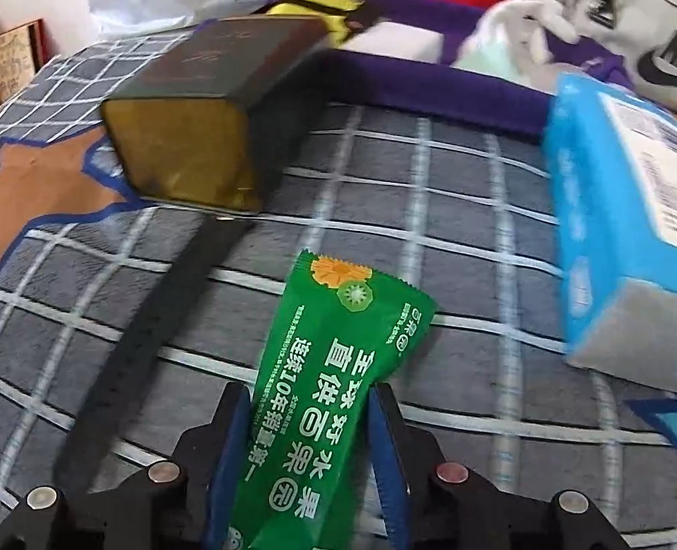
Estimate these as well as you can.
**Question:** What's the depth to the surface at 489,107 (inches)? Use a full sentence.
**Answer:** The surface at 489,107 lies at roughly 8.9 in from the camera.

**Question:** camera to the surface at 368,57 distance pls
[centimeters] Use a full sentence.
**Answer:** In this image, the depth of the surface at 368,57 is roughly 22.8 cm.

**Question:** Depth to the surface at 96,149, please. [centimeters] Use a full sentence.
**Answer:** The distance between the lens and the surface at 96,149 is 22.5 cm.

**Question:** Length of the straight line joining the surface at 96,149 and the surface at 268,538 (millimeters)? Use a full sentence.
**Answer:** The real-world distance between the surface at 96,149 and the surface at 268,538 is approximately 245 mm.

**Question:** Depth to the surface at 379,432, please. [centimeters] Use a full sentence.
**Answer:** The camera is separated from the surface at 379,432 by 10.0 cm.

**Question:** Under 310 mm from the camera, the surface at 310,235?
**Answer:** Yes

